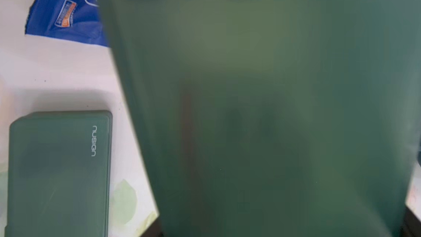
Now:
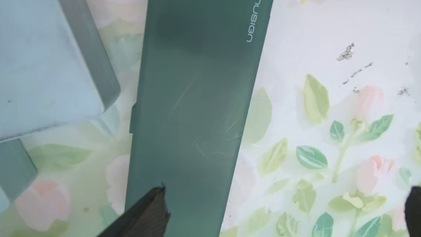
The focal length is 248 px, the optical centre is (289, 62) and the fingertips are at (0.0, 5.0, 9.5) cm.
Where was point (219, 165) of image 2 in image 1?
out of view
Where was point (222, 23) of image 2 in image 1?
[70, 149]
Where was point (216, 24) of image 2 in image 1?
[66, 151]
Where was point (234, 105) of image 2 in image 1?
[92, 201]
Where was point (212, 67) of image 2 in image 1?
[68, 179]
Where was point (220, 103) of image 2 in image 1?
[80, 202]
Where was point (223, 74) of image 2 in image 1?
[78, 181]
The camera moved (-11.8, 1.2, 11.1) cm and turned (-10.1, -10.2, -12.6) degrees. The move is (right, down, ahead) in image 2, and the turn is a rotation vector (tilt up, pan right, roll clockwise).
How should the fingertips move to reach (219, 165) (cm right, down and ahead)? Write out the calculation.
In image 1: out of view, so can't triangulate
Estimated depth ≈ 17.2 cm
Right of the camera ≈ -4.8 cm
Down from the camera ≈ 6.7 cm
Offset = (right, down, depth) - fingertips = (-4.8, 6.7, 17.2) - (0.0, 5.0, 9.5) = (-4.8, 1.7, 7.7) cm
Between the fingers? no
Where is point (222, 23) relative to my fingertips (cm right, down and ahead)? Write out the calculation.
In image 1: (70, 149)
Lens distortion: small
Without the rotation = (70, 149) rotated by (10.1, 10.2, 12.6) degrees = (136, 58)
Shift in x = 136 - 222 = -86 px
Pixels from centre = 136 - 289 = -153 px
Depth = (focal length * move right - pixels from centre * move ahead) / shift = (248 * (-11.8) - (-153) * 11.1) / (-86) = (-2926.4 - (-1698.3)) / (-86) = -1228.1 / (-86) = 14.3 cm
Right of the camera ≈ -3.8 cm
Down from the camera ≈ -2.1 cm
Offset = (right, down, depth) - fingertips = (-3.8, -2.1, 14.3) - (0.0, 5.0, 9.5) = (-3.8, -7.1, 4.8) cm
Between the fingers? no
